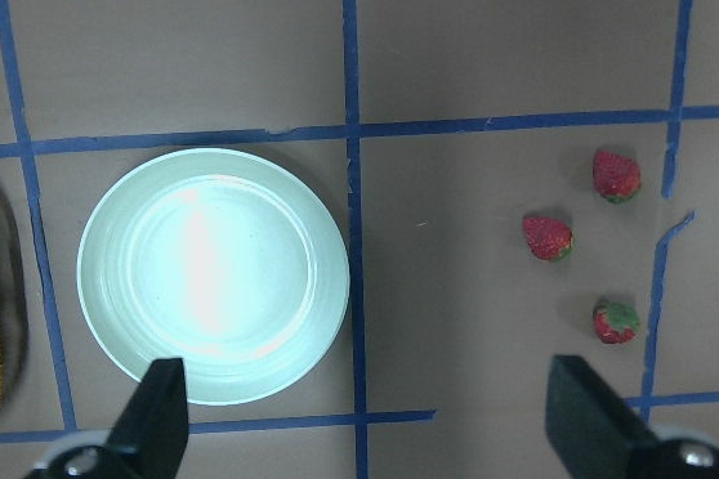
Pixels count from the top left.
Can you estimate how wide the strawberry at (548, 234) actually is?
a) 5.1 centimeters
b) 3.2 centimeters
b
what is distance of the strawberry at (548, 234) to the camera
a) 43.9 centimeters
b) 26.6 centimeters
a
